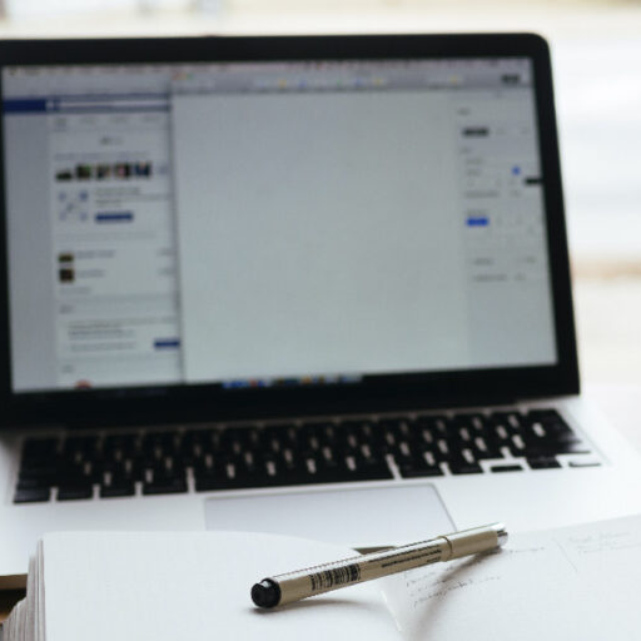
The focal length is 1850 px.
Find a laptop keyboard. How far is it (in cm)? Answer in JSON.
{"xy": [296, 456], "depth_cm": 88.1}
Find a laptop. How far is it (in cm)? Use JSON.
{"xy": [277, 297], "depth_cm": 94.4}
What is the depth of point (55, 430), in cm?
91.4
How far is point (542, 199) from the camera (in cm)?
97.2
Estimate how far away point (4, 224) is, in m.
0.920
